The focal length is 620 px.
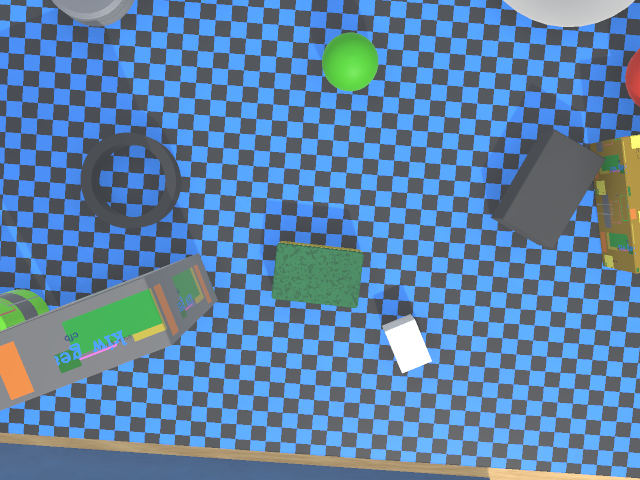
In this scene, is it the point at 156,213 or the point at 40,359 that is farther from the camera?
the point at 156,213

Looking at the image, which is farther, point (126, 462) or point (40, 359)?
point (126, 462)

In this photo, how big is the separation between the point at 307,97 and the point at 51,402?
0.430 m

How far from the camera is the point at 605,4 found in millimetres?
628

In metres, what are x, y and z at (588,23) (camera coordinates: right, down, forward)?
(0.271, -0.219, 0.624)

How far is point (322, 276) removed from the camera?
0.623 m

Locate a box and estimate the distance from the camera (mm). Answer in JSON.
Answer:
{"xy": [548, 188], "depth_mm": 612}

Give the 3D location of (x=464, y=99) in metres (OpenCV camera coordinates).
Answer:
(0.152, -0.148, 0.650)

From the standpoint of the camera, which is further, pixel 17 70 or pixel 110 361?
pixel 17 70

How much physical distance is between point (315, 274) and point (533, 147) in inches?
10.40

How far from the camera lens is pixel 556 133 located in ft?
1.998

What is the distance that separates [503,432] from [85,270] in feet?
1.591

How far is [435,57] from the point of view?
64.7 centimetres

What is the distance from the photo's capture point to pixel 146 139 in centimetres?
62.9

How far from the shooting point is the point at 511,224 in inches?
24.33

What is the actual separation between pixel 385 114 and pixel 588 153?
206 millimetres

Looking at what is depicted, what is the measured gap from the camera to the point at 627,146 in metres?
0.584

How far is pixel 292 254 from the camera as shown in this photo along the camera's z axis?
0.622 metres
